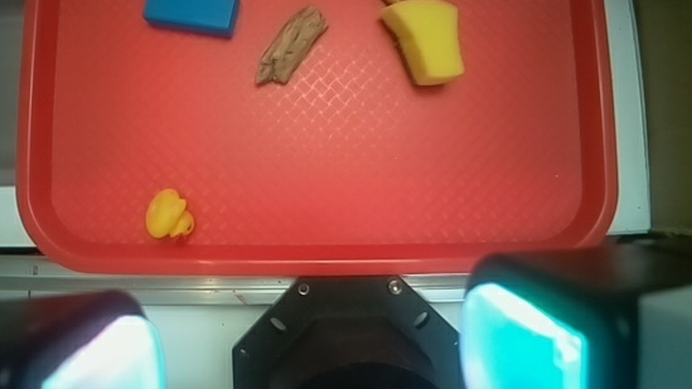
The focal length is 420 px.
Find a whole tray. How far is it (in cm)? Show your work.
Location: (311, 252)
Edge pixels: (22, 68), (606, 68)
Apparent span = 606 − 22 = 584 px
Actual span ≈ 40.6 cm
Distance from the camera = focal length × actual span / apparent span = 420 × 40.6 / 584 = 29.2 cm
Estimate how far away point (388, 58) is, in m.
0.29
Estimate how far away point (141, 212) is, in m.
0.28
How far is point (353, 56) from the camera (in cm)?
29.0
